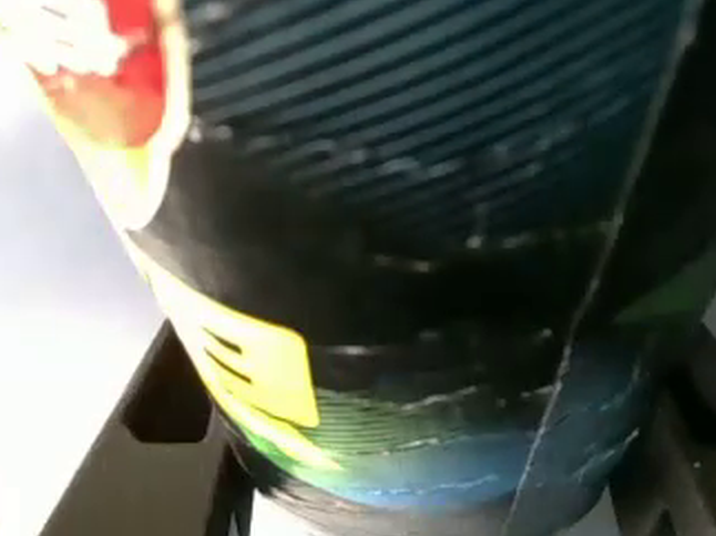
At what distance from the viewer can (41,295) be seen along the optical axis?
0.935 ft

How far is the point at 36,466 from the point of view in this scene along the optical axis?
0.825 feet

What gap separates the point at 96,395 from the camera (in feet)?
0.855

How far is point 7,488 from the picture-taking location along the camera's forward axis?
250mm

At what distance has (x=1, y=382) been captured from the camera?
270 millimetres

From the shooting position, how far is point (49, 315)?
0.280 metres

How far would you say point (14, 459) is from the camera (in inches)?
10.01

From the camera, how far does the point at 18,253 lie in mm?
296

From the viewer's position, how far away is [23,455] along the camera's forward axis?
254 mm
